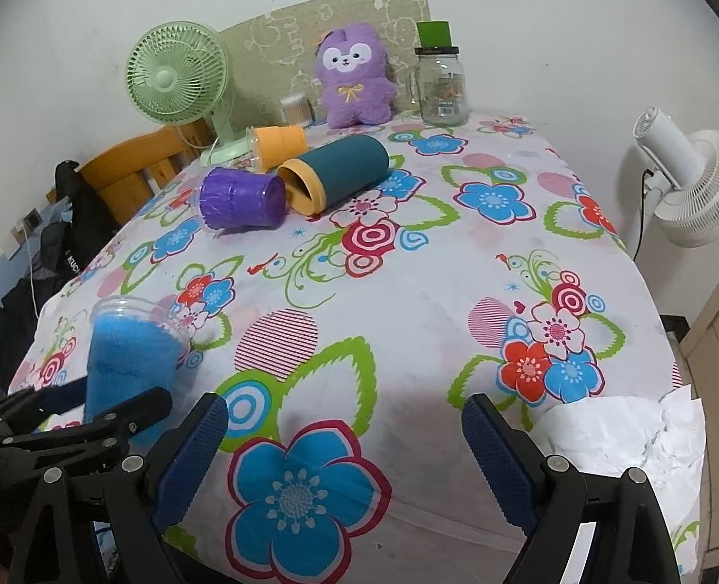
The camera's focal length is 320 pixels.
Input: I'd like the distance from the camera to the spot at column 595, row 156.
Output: Approximately 52.8 centimetres
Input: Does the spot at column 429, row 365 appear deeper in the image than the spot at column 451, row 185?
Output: No
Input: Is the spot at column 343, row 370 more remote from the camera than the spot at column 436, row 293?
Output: No
